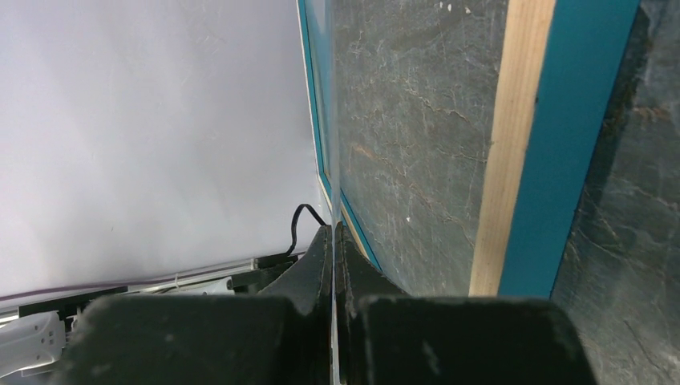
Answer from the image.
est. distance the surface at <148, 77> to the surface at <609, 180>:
629 mm
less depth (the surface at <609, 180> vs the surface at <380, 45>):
The surface at <609, 180>
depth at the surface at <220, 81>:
584 mm
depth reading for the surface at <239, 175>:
689 mm
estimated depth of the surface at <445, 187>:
171 mm
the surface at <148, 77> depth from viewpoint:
556 mm
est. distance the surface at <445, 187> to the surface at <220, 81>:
519 mm
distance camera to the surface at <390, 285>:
84 mm
